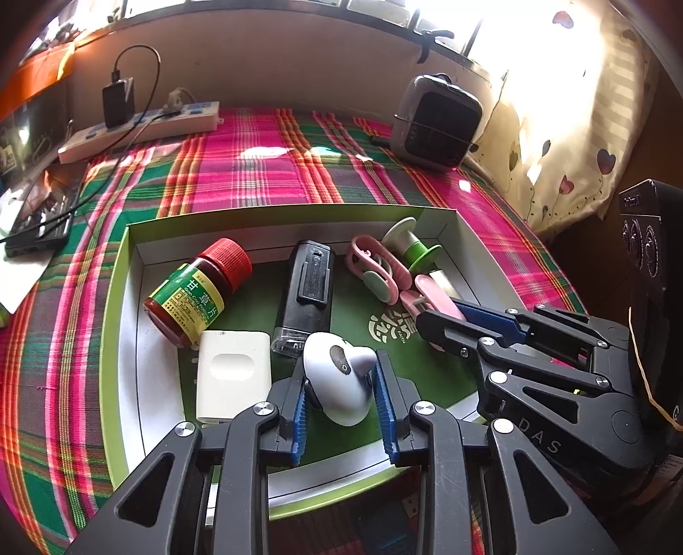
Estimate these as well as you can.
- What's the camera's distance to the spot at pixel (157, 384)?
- approximately 9.9 cm
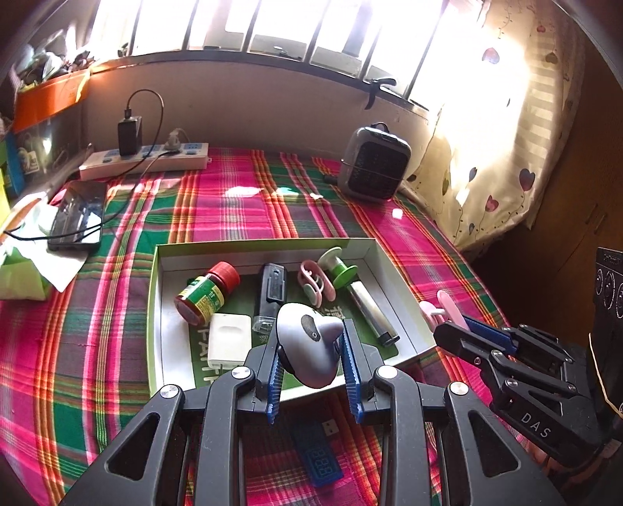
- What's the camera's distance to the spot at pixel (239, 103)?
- approximately 42.0 cm
